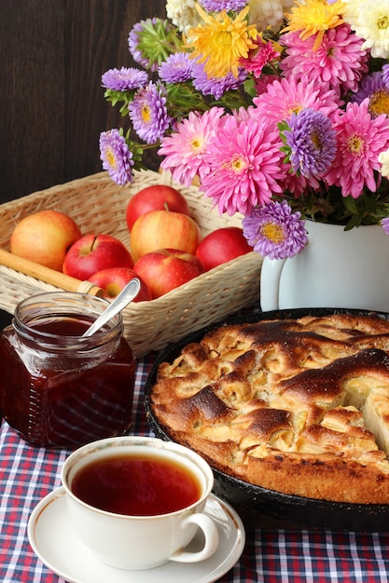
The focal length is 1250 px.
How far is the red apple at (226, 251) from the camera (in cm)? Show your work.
Edge pixels: (196, 257), (244, 236)
Physical size ≈ 5.2 cm
Size in the image = √((244 - 196)² + (257 - 236)²) = 52 px
Distance = focal length · physical size / size in the image = 1250 · 5.2 / 52 = 125.0 cm
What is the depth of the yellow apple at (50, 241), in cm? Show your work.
Edge pixels: (17, 223), (68, 249)
Physical size ≈ 5.8 cm
Size in the image = √((68 - 17)² + (249 - 223)²) = 57 px
Distance = focal length · physical size / size in the image = 1250 · 5.8 / 57 = 127.2 cm
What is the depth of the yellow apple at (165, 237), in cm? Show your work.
Edge pixels: (130, 235), (201, 235)
Physical size ≈ 7.2 cm
Size in the image = 201 - 130 = 71 px
Distance = focal length · physical size / size in the image = 1250 · 7.2 / 71 = 126.8 cm
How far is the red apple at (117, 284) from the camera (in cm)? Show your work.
Edge pixels: (88, 281), (146, 287)
Physical size ≈ 5.5 cm
Size in the image = √((146 - 88)² + (287 - 281)²) = 58 px
Distance = focal length · physical size / size in the image = 1250 · 5.5 / 58 = 118.5 cm
